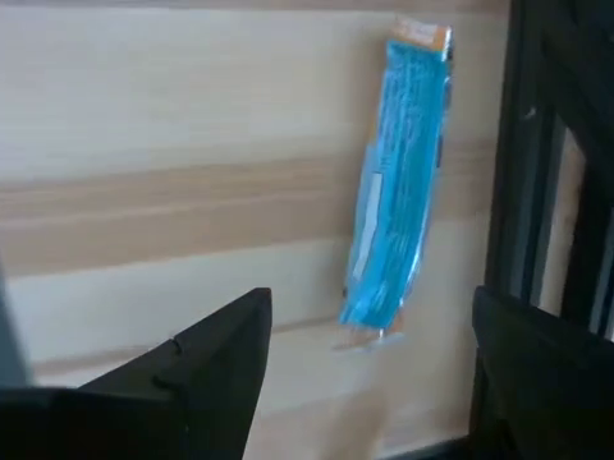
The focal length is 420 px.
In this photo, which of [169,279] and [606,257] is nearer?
[169,279]

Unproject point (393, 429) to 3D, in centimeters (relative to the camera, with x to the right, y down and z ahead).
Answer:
(5.1, 11.7, 23.8)

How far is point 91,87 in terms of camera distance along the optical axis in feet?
0.477

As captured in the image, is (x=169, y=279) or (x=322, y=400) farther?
(x=322, y=400)

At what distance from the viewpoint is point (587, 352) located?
0.067 m

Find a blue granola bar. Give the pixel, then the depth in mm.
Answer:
[399, 179], 165 mm

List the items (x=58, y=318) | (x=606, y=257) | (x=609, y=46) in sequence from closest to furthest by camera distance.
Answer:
1. (x=609, y=46)
2. (x=58, y=318)
3. (x=606, y=257)

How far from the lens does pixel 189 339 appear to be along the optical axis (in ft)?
0.247

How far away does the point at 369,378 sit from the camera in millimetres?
221

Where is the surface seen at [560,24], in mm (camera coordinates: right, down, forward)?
(96, -77, 150)

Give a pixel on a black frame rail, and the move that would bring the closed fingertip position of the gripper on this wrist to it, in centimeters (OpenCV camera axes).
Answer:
[525,192], offset (8.4, -3.7, 7.9)

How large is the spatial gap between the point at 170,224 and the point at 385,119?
9.3cm

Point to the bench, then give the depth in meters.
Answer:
(179, 152), 0.159 meters

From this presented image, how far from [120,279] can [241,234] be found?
50 mm

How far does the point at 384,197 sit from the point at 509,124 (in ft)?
0.221

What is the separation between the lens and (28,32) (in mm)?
136

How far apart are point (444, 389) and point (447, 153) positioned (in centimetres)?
14.0

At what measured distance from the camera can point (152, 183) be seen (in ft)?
0.526

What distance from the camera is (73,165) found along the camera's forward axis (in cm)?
15.2

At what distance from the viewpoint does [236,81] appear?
156 millimetres
